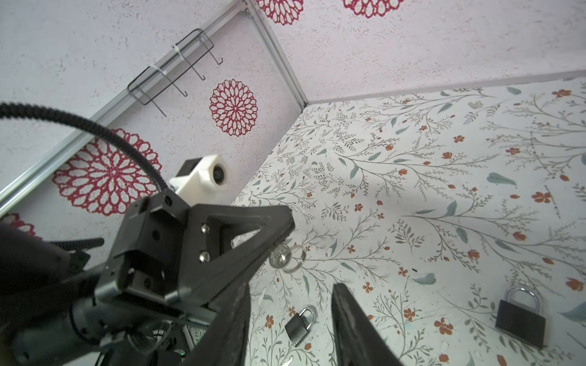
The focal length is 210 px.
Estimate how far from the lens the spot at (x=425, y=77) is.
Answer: 51.4 cm
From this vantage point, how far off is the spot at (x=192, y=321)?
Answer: 14.2 cm
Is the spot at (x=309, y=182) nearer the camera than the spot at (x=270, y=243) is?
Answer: no
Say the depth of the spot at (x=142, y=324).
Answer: 13.7 cm
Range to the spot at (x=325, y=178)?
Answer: 49.7 cm
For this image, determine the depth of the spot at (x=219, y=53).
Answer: 62.3 cm
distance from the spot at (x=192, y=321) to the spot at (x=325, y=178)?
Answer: 39.7 cm
